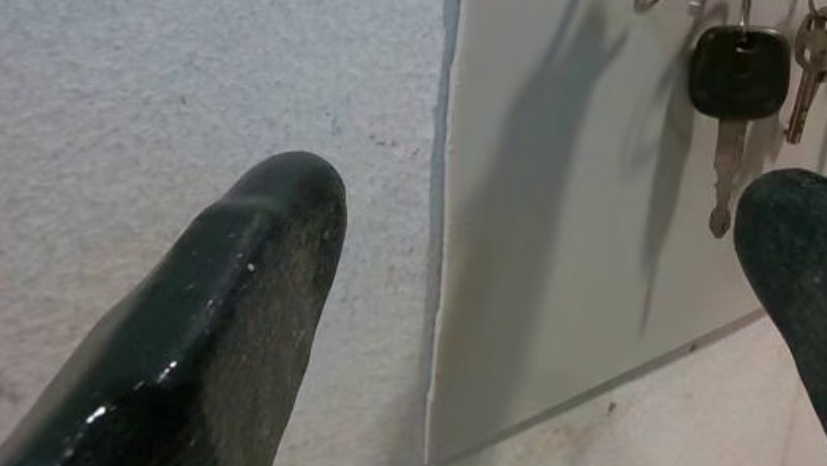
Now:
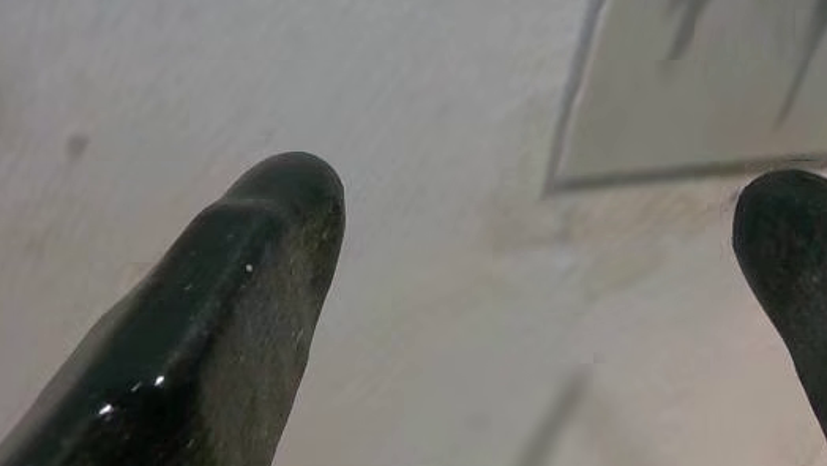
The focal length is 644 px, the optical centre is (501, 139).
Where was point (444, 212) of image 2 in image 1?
out of view
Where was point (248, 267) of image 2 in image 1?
on the gripper
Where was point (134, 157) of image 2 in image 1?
out of view
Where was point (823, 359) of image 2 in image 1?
on the gripper
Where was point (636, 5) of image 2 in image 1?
[473, 295]
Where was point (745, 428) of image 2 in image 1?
out of view
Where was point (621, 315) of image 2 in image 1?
out of view
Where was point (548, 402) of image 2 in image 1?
out of view
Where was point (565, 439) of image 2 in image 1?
out of view
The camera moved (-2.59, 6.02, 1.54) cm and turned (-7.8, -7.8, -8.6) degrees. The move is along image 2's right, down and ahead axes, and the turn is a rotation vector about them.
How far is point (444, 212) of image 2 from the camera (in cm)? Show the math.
Same point in image 1: out of view, so can't triangulate
Estimated depth ≈ 19.3 cm
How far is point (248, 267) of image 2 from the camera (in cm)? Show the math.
Same point in image 1: it moves with the camera, so can't triangulate
Estimated depth ≈ 6.7 cm
